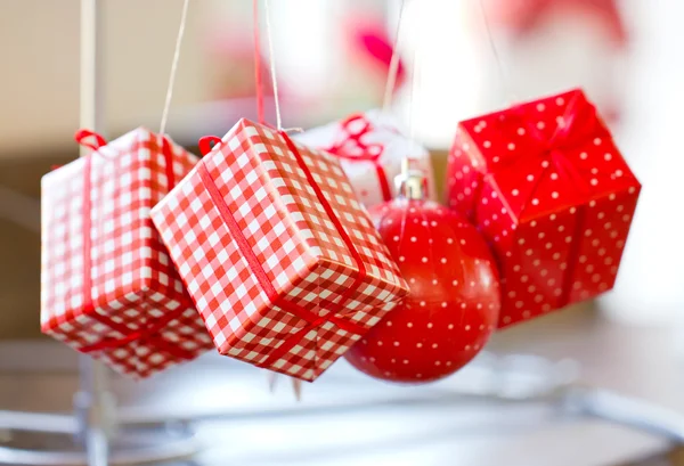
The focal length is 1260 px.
### dist the spot at [518, 157] to the white gift box with red ribbon at pixel [371, 153] in centimetres? Return JSON.
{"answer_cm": 6.2}

### Find the distance between the red gingham gift box at pixel [277, 252] and the silver ornament cap at pixel [410, 181]. I need it in centimetres. Return JSON.
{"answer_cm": 8.6}

### How far is the white gift box with red ribbon at pixel [371, 153] from where the picture was taken in centimetres? Return JSON.
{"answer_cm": 50.2}

### Range to the small red ornament at pixel [433, 295] in centimetres? Return JSON.
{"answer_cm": 44.4}

### how far is it the small red ornament at pixel [433, 295] to the spot at [226, 180]
I need it in centimetres. Return JSON.
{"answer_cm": 8.4}

### Say the depth of the silver ornament cap at pixel [410, 181]. I need it in centimetres. Return JSON.
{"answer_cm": 47.0}

### Tell me the distance from the camera to the spot at [226, 180]. I need it in centimetres. Return JSON.
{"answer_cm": 42.1}

